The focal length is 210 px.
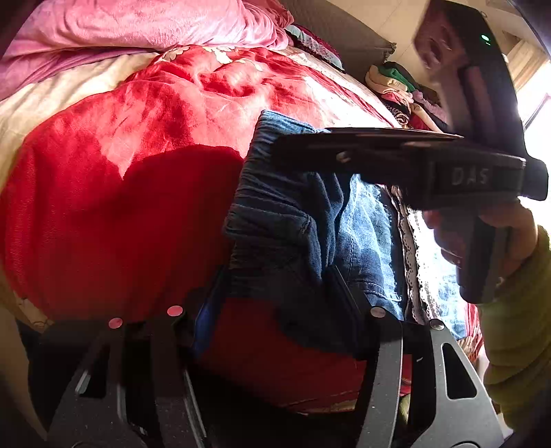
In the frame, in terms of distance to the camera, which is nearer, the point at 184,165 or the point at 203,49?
the point at 184,165

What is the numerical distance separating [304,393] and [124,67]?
0.406 meters

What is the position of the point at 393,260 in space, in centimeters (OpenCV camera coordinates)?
(10.6, 3.7, 16.7)

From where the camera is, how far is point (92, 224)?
8.6 centimetres

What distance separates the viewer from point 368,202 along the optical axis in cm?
18.1

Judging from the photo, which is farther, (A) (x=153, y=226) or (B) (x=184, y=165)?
(B) (x=184, y=165)

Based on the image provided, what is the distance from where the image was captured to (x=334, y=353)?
0.112 metres

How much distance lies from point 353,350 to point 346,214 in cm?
8.8

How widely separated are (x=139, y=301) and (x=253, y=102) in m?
0.219

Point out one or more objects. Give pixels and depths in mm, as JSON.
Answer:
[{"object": "jeans", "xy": [293, 214], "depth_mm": 99}, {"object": "blanket", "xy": [121, 207], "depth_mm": 100}]

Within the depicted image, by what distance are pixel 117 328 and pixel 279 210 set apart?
0.088m

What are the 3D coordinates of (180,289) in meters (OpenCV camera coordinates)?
(-0.049, 0.037, 0.099)

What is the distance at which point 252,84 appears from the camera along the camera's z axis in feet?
0.821

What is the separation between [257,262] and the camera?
0.103m

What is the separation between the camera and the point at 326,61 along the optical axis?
126.8cm

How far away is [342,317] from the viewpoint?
81 mm

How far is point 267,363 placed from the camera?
0.322 ft

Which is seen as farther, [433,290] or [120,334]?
[433,290]
